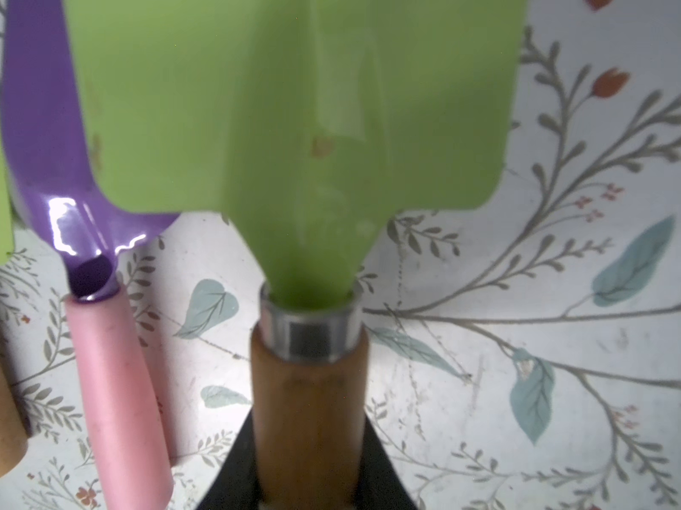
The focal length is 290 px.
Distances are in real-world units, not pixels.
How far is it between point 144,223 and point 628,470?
19.3 centimetres

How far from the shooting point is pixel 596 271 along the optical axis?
0.102 meters

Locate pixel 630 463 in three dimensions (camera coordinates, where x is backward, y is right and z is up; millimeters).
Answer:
(-122, 108, -73)

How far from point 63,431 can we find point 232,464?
5.31 inches

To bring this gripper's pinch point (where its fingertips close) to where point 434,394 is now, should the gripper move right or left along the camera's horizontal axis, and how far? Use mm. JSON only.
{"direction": "right", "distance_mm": 46}

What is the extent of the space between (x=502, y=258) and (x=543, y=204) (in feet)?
0.063

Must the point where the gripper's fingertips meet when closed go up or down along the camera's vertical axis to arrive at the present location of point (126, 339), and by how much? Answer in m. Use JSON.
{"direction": "up", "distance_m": 0.021}

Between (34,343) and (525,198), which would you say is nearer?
(525,198)

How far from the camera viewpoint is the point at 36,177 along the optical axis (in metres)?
0.071

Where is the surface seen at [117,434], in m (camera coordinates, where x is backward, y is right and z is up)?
(-0.101, -0.085, -0.064)

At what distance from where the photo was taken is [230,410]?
0.122 metres

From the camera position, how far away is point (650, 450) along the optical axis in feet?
0.394

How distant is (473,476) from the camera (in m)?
0.127

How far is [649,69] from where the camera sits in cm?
8.6

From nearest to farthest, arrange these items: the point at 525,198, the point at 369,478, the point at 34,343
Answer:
the point at 369,478
the point at 525,198
the point at 34,343

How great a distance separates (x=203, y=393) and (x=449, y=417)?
10.3 centimetres

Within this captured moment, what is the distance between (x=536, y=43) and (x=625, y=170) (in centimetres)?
4.4

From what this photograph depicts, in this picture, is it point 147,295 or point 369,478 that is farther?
point 147,295

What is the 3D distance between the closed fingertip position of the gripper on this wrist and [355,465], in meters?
0.032

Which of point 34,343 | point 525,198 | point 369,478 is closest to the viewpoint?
point 369,478

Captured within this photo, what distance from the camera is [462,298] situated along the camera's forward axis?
106 mm

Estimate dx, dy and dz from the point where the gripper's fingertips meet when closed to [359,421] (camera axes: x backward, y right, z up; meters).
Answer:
(0.032, 0.014, 0.015)

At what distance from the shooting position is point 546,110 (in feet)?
0.292

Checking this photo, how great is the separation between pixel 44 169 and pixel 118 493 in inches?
4.72

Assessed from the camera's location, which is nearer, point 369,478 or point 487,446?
point 369,478

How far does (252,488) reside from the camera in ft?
0.203

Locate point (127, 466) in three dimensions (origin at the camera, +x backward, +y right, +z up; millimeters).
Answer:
(-107, -85, -79)
